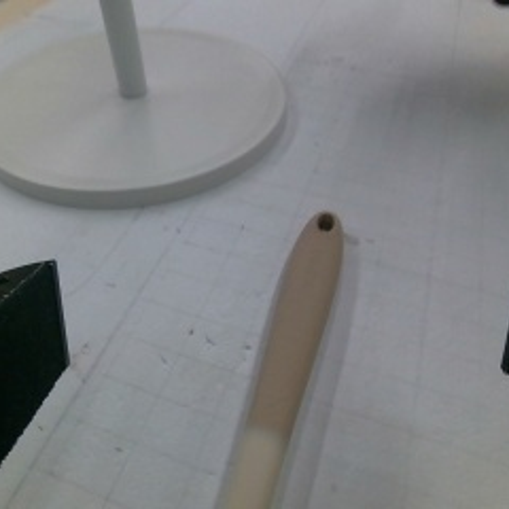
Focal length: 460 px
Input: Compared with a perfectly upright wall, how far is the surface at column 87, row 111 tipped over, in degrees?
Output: about 89 deg
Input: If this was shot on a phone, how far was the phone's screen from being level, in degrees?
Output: about 42 deg
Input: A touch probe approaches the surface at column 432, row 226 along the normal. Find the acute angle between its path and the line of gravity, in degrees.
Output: about 0 deg
